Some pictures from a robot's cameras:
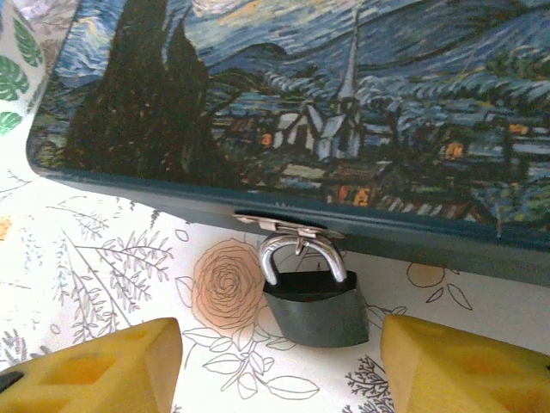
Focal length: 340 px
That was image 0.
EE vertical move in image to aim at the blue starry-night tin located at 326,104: Up.
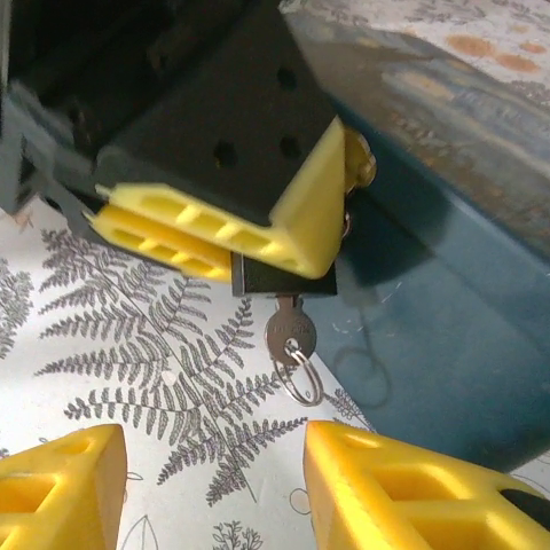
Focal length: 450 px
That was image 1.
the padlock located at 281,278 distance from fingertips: 4.9 cm.
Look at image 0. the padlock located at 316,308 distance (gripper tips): 1.6 cm.
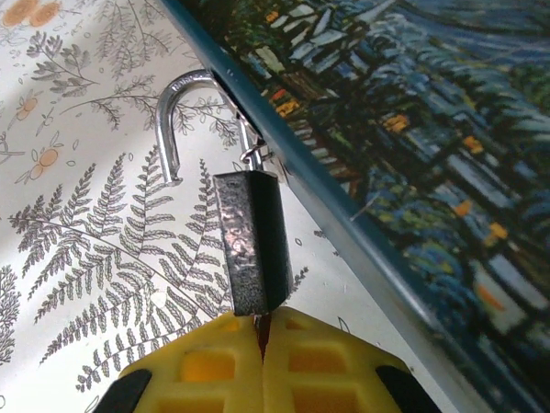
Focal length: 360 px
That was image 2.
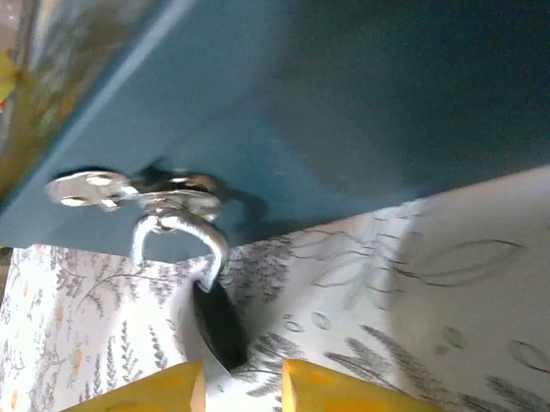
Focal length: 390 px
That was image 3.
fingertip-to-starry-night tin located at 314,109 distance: 6.5 cm.
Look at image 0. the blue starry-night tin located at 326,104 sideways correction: 0.9 cm right.
